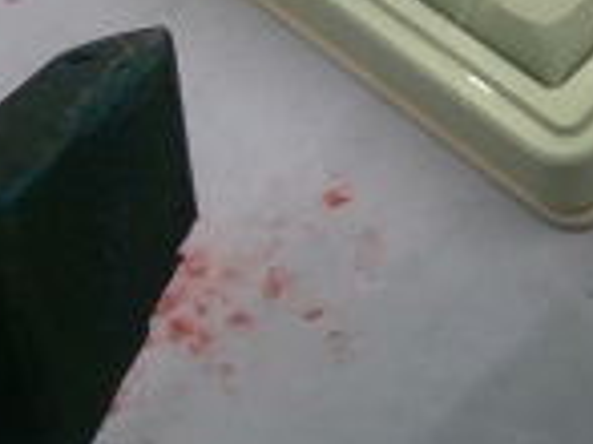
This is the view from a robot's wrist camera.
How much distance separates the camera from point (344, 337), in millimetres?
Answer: 143 mm.
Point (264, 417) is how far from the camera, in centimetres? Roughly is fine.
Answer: 14 cm.
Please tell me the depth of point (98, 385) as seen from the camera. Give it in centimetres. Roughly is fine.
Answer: 9 cm.
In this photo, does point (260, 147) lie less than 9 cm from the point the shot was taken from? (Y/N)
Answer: N.
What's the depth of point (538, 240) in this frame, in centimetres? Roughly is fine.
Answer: 14 cm.
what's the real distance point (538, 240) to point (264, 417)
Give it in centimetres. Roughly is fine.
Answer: 5 cm.
